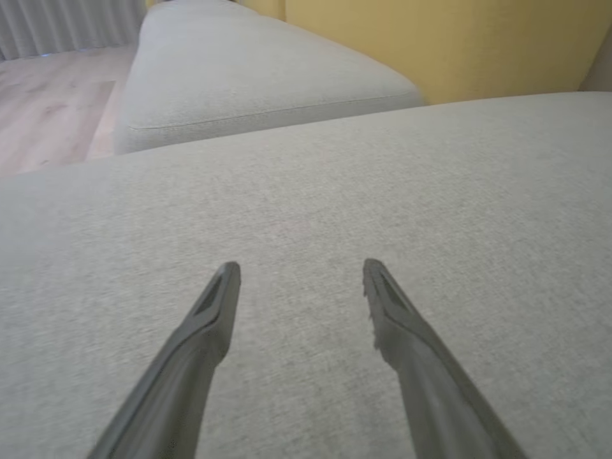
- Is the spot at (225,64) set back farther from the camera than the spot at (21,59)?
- nope
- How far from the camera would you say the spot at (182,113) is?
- 47.9 cm
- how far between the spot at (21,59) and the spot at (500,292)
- 383.3 cm
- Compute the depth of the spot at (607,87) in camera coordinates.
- 60.2 cm
